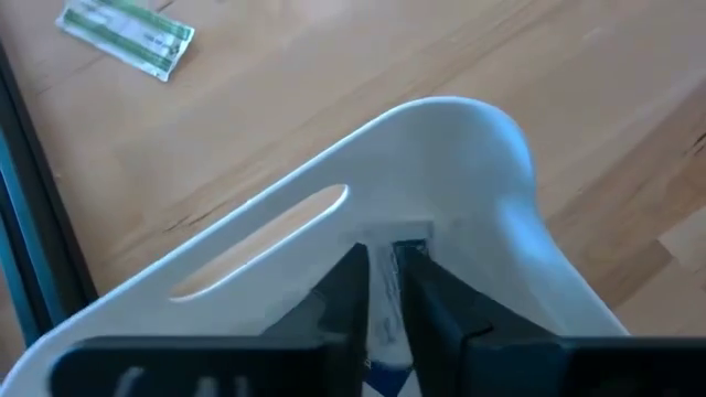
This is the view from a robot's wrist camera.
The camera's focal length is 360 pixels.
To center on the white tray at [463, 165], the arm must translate right.
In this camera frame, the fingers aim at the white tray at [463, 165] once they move up.
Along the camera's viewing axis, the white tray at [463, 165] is 10 cm out.
